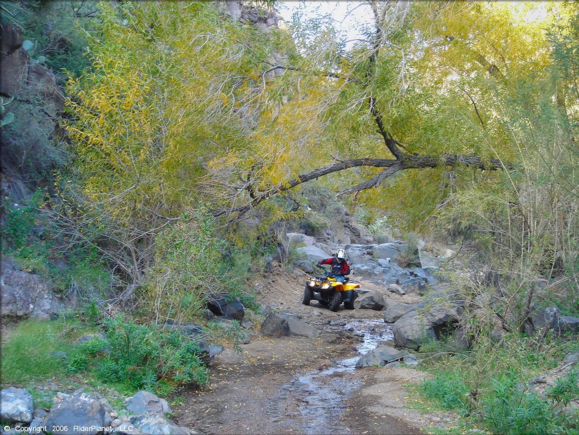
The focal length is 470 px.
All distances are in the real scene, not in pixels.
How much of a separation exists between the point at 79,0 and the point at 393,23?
6840 mm

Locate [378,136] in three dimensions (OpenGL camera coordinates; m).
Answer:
(1.95, 1.79, -10.35)

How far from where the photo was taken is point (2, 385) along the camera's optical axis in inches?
200

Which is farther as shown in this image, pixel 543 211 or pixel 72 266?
pixel 72 266

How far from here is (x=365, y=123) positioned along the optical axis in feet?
28.4

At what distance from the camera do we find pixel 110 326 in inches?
259

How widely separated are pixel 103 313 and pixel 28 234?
2.69 metres

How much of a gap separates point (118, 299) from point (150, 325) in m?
1.57

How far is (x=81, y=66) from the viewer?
11.0 m

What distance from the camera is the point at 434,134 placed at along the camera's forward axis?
8690mm

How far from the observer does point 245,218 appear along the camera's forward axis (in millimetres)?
11081

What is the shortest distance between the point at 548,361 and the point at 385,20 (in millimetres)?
6205

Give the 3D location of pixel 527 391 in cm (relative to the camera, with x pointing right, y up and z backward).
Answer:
(287, -210, -567)

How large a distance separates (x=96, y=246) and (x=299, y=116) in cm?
457

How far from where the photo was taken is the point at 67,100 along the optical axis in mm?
9017

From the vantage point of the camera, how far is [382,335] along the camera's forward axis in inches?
483

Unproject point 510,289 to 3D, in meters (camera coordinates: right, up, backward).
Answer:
(3.40, -1.10, -7.23)

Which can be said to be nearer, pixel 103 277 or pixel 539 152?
pixel 539 152

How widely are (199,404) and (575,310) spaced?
5559mm

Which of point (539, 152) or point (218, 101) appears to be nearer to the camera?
point (539, 152)

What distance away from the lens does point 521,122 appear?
7628mm
